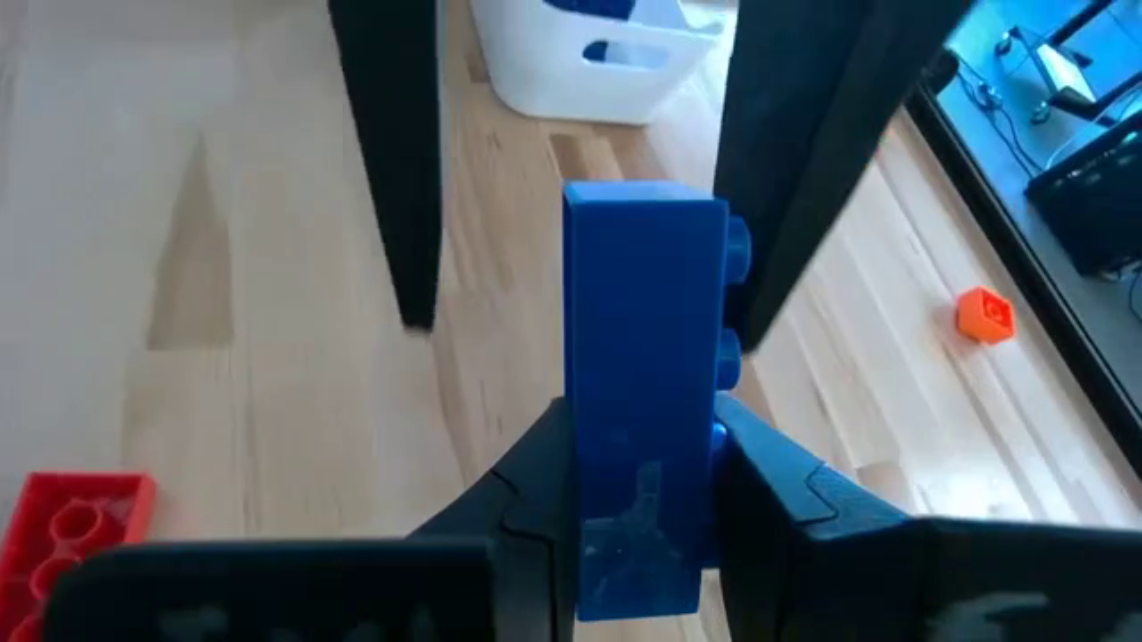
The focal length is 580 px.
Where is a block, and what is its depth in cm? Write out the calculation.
Location: (643, 471)
Endpoints: (568, 402), (712, 402)
Size in the image = 712 − 568 = 144 px
Real size ≈ 2.1 cm
Depth = focal length × real size ÷ size in the image = 580 × 2.1 ÷ 144 = 8.5 cm
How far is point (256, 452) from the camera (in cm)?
23.3
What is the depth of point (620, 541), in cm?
8.7
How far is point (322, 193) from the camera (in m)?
0.298
